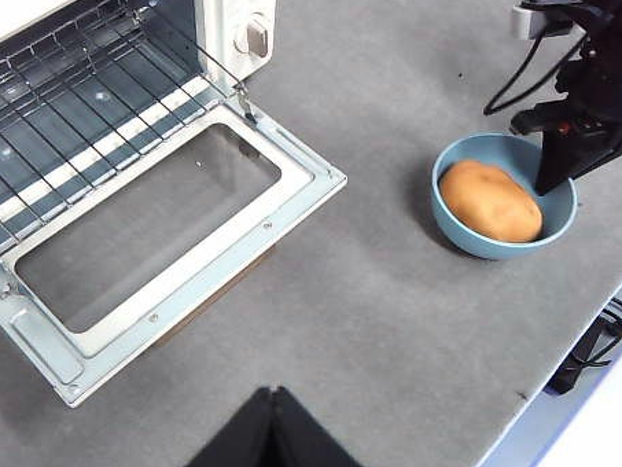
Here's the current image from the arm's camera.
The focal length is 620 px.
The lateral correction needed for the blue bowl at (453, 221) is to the right.
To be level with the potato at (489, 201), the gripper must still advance 40.6 centimeters.
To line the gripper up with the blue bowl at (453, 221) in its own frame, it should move 15.0 centimeters right and 6.3 centimeters down.
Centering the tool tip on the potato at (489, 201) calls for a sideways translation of 18.0 centimeters right.
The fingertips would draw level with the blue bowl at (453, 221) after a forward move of 39.8 centimeters.
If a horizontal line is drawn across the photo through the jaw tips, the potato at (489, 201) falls above it.
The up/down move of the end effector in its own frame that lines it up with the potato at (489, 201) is 4.8 centimeters down.
